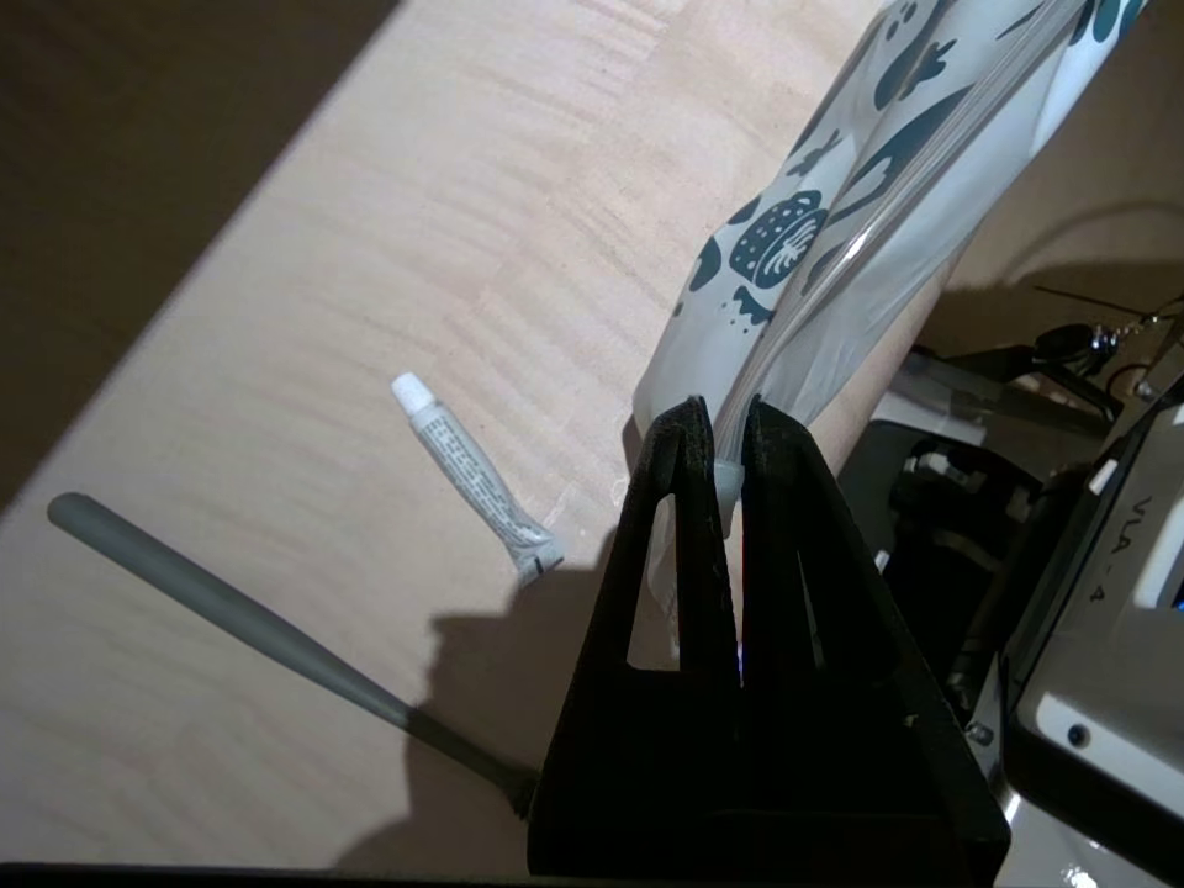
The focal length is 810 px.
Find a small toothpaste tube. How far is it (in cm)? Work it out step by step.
Location: (530, 540)
Endpoints: (405, 373), (546, 571)
Apparent span = √((546 - 405)² + (571 - 373)²) = 243 px
True span ≈ 7.3 cm
Distance from the camera = focal length · true span / apparent span = 810 · 7.3 / 243 = 24.3 cm
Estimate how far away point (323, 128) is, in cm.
25.9
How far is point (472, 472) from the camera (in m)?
0.24
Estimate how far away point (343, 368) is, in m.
0.25
